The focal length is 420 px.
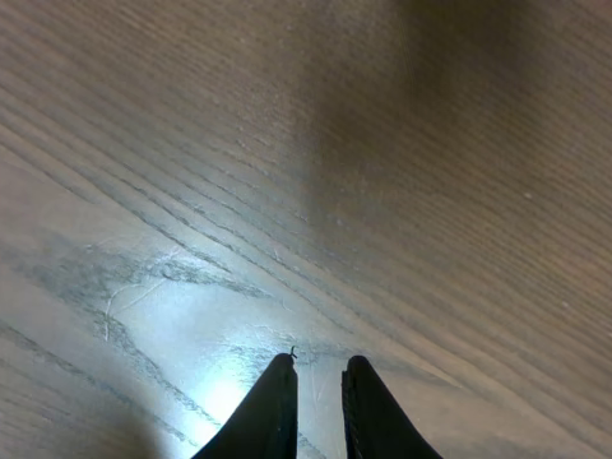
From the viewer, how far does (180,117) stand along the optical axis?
0.183 m

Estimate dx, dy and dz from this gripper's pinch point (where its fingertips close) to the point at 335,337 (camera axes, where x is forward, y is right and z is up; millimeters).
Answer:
(105, 12, -18)

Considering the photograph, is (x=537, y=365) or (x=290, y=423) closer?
(x=290, y=423)

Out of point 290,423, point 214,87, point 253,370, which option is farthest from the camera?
point 253,370

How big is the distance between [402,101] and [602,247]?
0.122 m

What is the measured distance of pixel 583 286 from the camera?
0.198 m

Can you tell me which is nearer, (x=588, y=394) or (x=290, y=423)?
(x=290, y=423)

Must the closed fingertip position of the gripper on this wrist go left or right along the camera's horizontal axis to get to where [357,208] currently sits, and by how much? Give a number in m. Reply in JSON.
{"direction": "right", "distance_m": 0.021}

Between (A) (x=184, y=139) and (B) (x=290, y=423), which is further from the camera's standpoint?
(A) (x=184, y=139)

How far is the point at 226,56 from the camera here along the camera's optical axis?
0.179 meters

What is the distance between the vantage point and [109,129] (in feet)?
0.601

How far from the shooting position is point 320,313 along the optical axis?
0.198 metres

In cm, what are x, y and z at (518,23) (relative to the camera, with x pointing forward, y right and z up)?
(17.9, 9.4, 9.1)

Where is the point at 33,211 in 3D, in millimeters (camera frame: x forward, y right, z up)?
(188, -122, 8)

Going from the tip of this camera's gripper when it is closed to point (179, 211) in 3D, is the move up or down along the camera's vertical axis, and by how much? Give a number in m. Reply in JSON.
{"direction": "up", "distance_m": 0.042}

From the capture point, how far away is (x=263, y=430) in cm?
6.1

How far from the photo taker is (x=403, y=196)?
0.190 meters

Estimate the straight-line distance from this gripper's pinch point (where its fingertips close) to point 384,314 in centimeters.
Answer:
10.9

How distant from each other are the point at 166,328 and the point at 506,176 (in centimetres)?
17.5

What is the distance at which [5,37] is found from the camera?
0.177 metres

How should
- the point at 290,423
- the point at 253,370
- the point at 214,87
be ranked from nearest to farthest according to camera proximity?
1. the point at 290,423
2. the point at 214,87
3. the point at 253,370

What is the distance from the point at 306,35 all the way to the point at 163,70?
0.208 ft

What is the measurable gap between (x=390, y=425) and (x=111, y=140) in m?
0.171

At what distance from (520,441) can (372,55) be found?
20.7 cm

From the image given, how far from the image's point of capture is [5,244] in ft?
0.625

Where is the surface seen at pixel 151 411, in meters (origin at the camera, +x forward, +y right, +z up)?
(0.205, -0.076, -0.089)

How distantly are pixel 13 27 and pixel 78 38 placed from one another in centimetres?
2.7
